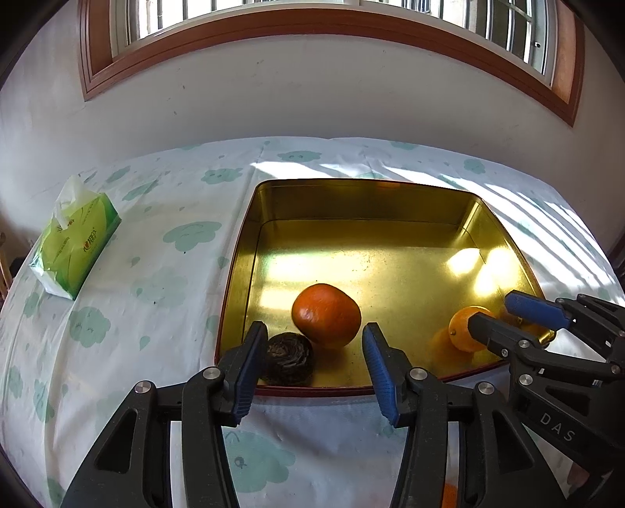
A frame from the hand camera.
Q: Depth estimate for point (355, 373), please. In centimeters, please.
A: 14.9 cm
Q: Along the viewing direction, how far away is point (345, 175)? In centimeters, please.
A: 31.2 cm
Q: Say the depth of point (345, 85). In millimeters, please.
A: 422 mm
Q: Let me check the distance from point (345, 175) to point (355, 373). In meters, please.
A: 0.255 m
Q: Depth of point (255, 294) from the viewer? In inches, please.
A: 7.4 in
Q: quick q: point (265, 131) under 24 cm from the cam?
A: No
